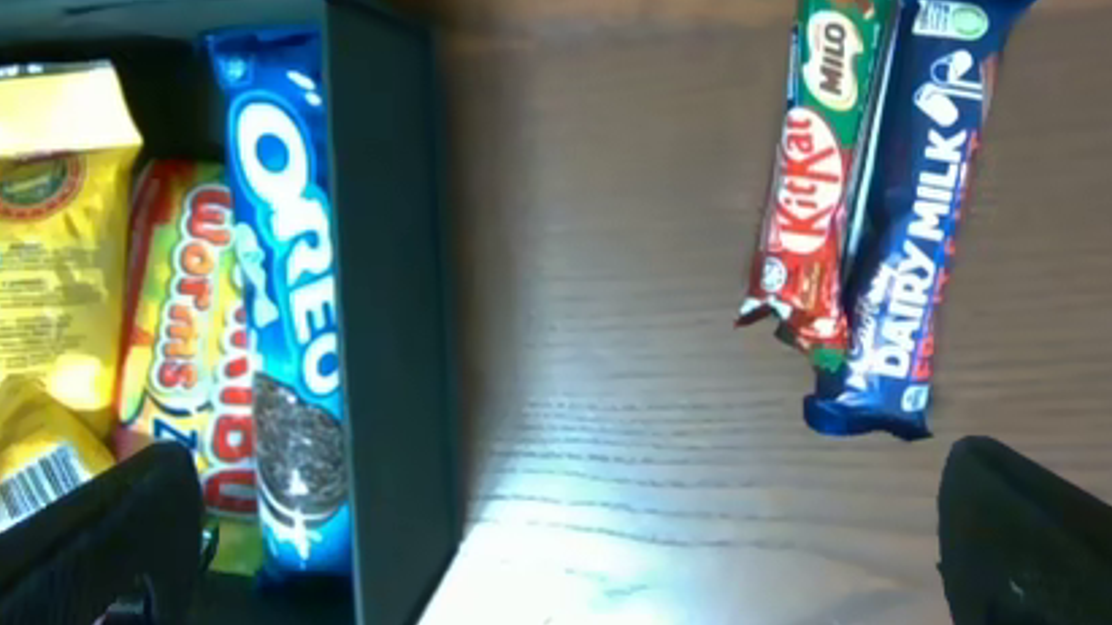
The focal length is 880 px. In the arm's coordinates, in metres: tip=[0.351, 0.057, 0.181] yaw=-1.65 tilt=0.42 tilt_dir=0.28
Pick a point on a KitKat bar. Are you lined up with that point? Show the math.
KitKat bar: at (831, 112)
Where the gripper would land: (652, 276)
Error right in the picture ≈ 0.051 m
Error up in the picture ≈ 0.051 m
Picture right, in the arm's axes = (cos(yaw), sin(yaw)) = (cos(-1.65), sin(-1.65)) = (-0.079, -0.997)
Picture up, in the arm's axes = (-sin(yaw), cos(yaw)) = (0.997, -0.079)
Move = error right * picture right + error up * picture up = 0.051 * (-0.079, -0.997) + 0.051 * (0.997, -0.079) = (0.047, -0.055) m
Goal = tip + move = (0.351, 0.057) + (0.047, -0.055) = (0.398, 0.002) m
Length of the move = sqrt(0.047^2 + (-0.055)^2) = 0.072 m
Lined up (within 0.02 m)? 0.072 >= 0.02, so no
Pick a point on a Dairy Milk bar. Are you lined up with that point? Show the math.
Dairy Milk bar: at (923, 193)
Where the gripper would land: (652, 276)
Error right in the picture ≈ 0.077 m
Error up in the picture ≈ 0.029 m
Picture right, in the arm's axes = (cos(yaw), sin(yaw)) = (cos(-1.65), sin(-1.65)) = (-0.079, -0.997)
Picture up, in the arm's axes = (-sin(yaw), cos(yaw)) = (0.997, -0.079)
Move = error right * picture right + error up * picture up = 0.077 * (-0.079, -0.997) + 0.029 * (0.997, -0.079) = (0.023, -0.079) m
Goal = tip + move = (0.351, 0.057) + (0.023, -0.079) = (0.374, -0.022) m
Length of the move = sqrt(0.023^2 + (-0.079)^2) = 0.082 m
Lined up (within 0.02 m)? 0.082 >= 0.02, so no
